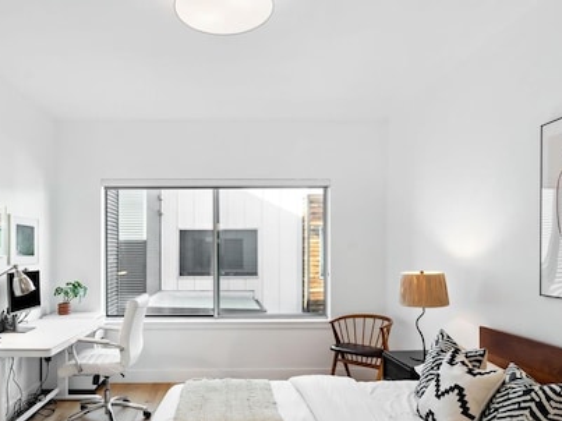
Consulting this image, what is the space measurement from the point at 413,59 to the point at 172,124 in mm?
2361

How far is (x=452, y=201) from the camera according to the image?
3.41 m

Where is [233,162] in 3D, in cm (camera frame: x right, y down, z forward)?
(-51, -49, 451)

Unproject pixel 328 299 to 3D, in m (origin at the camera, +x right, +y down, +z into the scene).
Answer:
(0.49, 0.95, 4.67)

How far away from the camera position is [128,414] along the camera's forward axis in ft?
11.0

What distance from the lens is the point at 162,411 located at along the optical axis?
2124 mm

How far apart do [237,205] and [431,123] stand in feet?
6.76

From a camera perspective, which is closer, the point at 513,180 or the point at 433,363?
the point at 433,363

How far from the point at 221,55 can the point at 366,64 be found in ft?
3.48

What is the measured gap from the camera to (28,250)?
3.57 meters

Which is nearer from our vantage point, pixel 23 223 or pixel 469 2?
pixel 469 2

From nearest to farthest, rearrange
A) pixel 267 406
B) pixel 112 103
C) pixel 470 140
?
pixel 267 406 < pixel 470 140 < pixel 112 103

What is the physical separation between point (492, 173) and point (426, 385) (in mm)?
1452

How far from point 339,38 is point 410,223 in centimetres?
191

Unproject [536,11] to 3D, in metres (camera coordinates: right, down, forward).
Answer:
(1.36, -1.06, 2.65)

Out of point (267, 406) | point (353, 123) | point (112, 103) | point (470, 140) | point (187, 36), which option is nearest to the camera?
point (267, 406)

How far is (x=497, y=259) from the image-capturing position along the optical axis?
287 centimetres

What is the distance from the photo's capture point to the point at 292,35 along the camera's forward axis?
280cm

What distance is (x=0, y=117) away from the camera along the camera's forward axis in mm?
3218

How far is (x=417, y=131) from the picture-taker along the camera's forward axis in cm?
402

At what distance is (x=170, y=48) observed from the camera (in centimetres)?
286

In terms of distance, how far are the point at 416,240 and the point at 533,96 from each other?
162 cm
